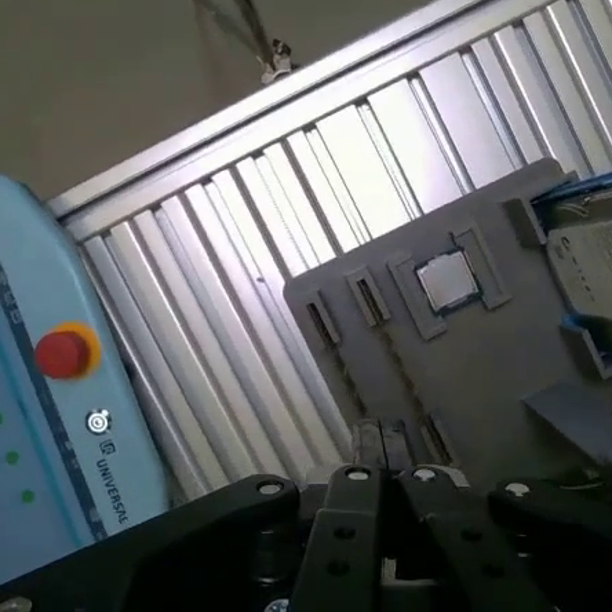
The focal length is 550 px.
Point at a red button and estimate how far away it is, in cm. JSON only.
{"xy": [61, 350], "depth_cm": 32.6}
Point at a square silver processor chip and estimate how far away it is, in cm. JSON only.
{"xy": [447, 280], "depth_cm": 35.7}
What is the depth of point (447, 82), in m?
0.367
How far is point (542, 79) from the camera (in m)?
0.370
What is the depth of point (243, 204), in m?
0.373
